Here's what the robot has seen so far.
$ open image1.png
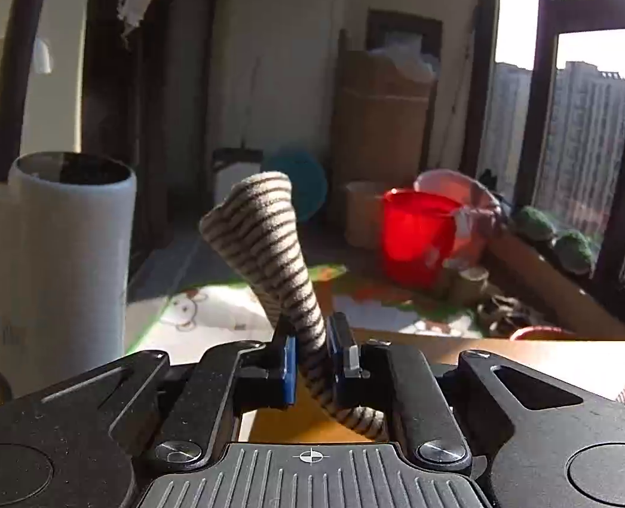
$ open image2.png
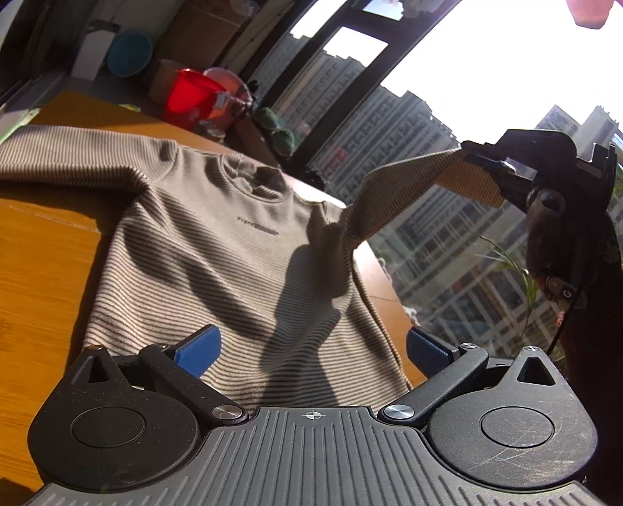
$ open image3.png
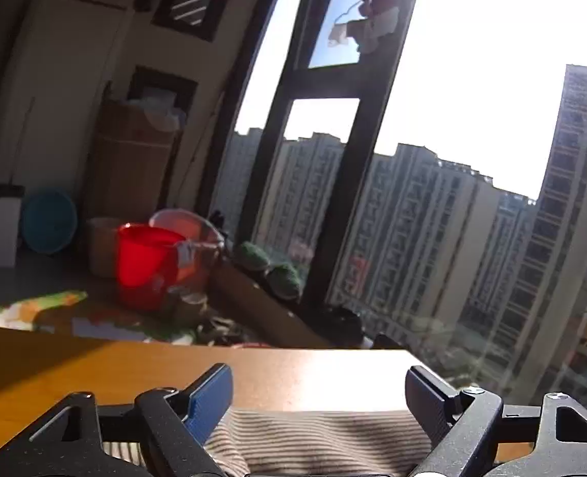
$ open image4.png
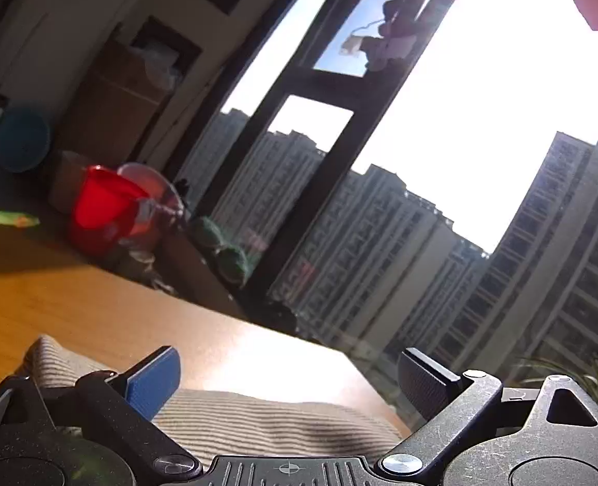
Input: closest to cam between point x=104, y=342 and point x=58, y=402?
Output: point x=58, y=402
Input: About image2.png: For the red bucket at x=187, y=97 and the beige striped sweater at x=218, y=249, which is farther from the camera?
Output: red bucket
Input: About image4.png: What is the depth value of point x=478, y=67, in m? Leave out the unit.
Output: 1.27
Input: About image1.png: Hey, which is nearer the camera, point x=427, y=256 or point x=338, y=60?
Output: point x=427, y=256
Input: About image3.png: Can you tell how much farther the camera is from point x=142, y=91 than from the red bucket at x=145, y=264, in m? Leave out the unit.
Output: 0.64
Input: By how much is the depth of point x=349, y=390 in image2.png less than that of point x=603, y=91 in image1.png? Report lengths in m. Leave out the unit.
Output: 1.13
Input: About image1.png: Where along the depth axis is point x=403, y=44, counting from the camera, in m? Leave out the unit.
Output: 2.24
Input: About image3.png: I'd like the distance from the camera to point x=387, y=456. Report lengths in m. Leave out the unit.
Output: 0.22
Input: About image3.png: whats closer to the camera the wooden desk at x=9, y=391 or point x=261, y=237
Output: wooden desk at x=9, y=391
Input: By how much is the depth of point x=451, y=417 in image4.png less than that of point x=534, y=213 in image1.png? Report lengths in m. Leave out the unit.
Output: 1.68
